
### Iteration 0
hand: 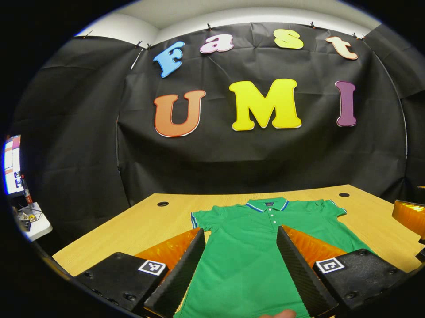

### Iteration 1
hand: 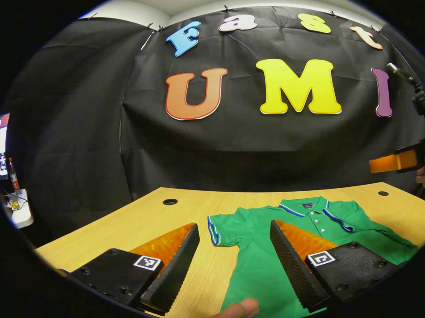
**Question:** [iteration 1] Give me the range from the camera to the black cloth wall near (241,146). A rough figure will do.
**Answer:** Around 56 cm.

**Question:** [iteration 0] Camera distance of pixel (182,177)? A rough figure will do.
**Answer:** It's 77 cm away.

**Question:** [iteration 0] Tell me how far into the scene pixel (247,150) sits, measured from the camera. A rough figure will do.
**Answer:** I'd estimate 68 cm.

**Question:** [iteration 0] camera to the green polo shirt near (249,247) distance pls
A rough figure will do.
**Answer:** 27 cm, roughly.

